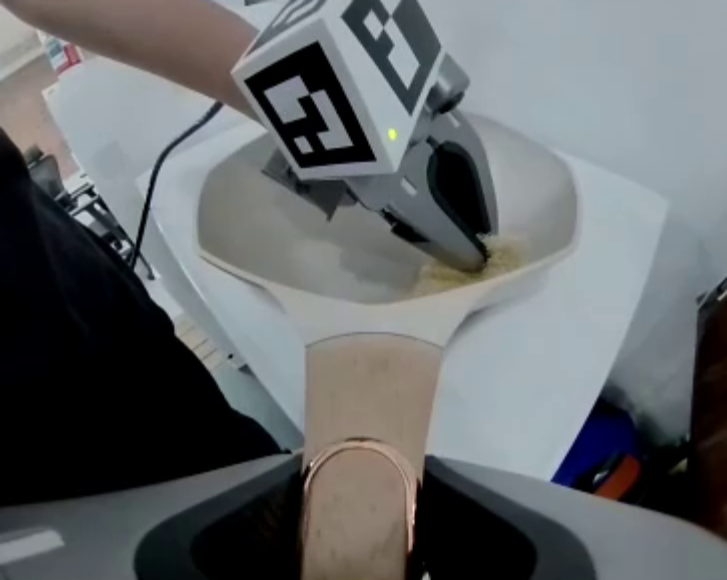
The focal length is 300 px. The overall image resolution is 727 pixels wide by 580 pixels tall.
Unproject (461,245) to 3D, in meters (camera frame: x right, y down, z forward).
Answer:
(0.064, -0.030, 0.192)

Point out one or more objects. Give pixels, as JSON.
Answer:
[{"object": "pan", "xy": [311, 243]}]

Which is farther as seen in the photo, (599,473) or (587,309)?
(599,473)

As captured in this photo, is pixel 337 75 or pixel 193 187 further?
pixel 193 187

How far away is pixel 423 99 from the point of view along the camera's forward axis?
115 millimetres

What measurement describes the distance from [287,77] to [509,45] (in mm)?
379

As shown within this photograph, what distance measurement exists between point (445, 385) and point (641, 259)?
0.204 meters

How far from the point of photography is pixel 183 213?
351 mm

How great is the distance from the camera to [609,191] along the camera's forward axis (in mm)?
266

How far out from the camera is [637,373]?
0.371 m

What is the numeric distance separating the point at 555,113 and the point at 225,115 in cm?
60.1

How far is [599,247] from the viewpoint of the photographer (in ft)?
0.696

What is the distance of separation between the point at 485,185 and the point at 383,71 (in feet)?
0.437

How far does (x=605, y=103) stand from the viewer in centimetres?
26.1

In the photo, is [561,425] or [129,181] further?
[129,181]

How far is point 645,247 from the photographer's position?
0.204 m

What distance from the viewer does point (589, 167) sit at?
11.92 inches

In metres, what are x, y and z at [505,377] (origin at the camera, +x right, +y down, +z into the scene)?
(0.080, 0.048, 0.156)
